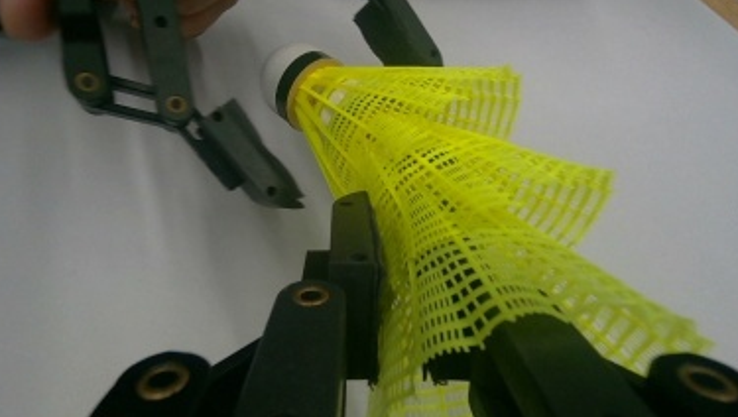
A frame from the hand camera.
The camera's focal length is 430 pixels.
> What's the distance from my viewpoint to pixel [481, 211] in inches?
Approx. 3.2 inches.
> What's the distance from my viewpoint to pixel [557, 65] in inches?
Approx. 10.9 inches.
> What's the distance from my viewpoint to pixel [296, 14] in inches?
Approx. 10.0 inches.
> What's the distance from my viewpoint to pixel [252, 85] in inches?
Approx. 8.6 inches.
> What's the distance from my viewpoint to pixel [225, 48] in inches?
Approx. 9.0 inches.
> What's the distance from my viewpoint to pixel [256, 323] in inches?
Approx. 6.2 inches.
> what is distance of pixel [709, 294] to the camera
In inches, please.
Approx. 8.0 inches.
